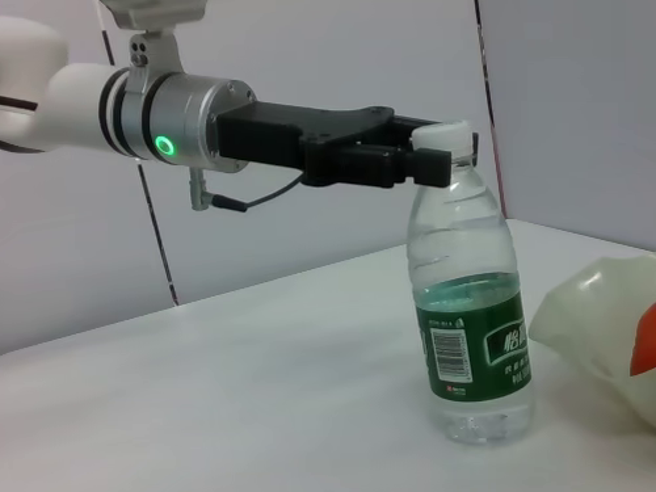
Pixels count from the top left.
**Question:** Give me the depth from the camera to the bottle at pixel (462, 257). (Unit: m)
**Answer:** About 0.421 meters

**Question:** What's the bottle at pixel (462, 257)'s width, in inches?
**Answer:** About 2.3 inches

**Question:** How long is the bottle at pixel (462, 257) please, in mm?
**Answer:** About 177 millimeters

